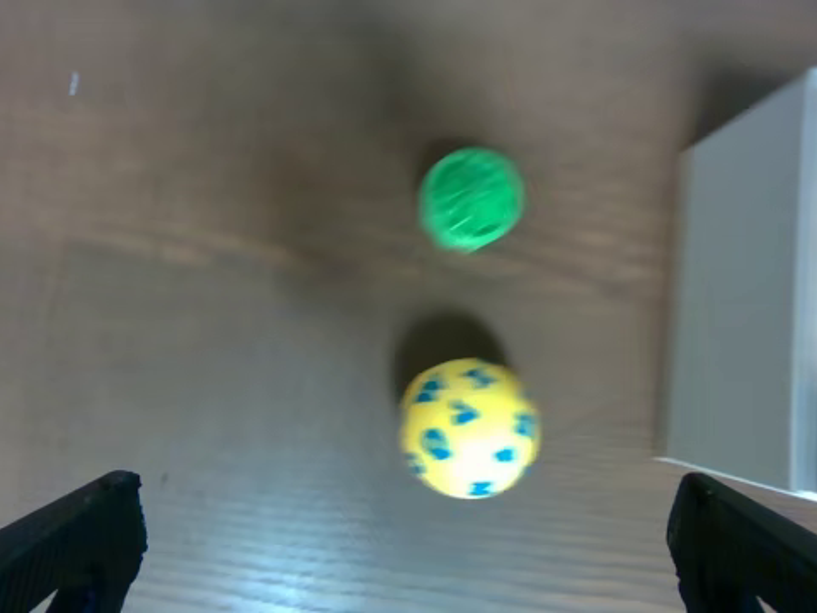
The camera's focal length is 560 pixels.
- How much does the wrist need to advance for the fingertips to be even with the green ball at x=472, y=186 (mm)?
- 221 mm
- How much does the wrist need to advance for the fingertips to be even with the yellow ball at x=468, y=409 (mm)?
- 128 mm
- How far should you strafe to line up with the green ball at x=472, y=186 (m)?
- right: 0.039 m
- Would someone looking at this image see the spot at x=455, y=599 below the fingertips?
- yes
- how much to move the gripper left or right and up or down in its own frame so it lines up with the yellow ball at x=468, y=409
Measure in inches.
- right: 1.2 in, down: 3.0 in
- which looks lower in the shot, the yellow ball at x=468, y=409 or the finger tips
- the finger tips
